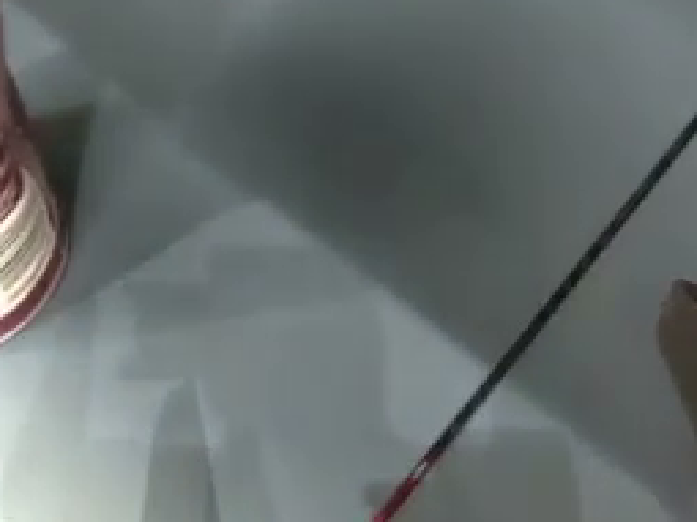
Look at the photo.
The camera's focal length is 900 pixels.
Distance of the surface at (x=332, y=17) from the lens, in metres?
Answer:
0.296 metres.
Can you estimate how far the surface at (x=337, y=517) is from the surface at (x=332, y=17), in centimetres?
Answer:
16.0 centimetres.
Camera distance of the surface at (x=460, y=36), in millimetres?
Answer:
300 millimetres.
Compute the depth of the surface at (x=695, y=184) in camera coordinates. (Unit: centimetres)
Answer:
28.9 centimetres.
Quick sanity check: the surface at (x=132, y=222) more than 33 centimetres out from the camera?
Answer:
No.
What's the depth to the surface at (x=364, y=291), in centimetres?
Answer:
25.9 centimetres.
